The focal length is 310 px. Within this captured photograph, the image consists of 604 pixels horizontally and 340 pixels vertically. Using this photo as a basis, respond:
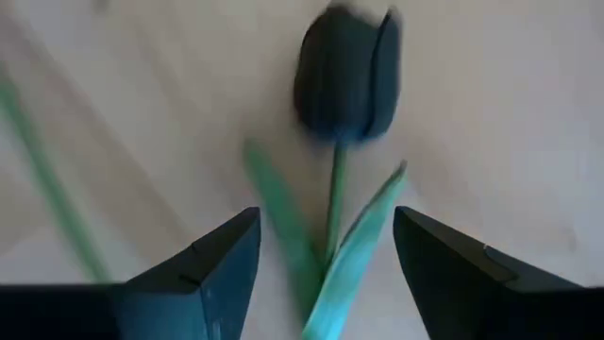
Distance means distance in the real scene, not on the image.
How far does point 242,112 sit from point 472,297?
0.315 ft

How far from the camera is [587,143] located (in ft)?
0.40

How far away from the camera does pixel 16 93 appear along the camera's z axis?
0.12m

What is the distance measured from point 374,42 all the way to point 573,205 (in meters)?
0.11

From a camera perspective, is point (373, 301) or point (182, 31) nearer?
point (182, 31)

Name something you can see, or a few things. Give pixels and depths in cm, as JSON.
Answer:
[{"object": "dark tulip", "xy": [344, 79], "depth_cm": 10.8}]

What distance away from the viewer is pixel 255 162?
4.93 inches

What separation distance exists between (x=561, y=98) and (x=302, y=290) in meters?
0.13

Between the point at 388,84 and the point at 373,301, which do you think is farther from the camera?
the point at 373,301

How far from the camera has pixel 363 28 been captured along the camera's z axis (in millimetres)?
107

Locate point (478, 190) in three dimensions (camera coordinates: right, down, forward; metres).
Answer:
(0.073, 0.009, 0.127)

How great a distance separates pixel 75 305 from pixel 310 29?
0.353 feet

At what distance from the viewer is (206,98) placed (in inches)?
4.75

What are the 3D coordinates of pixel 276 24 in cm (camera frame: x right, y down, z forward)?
(-0.9, -5.5, 11.5)

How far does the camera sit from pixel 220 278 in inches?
2.53

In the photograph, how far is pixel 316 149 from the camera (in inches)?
4.89

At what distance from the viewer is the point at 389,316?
0.14 m
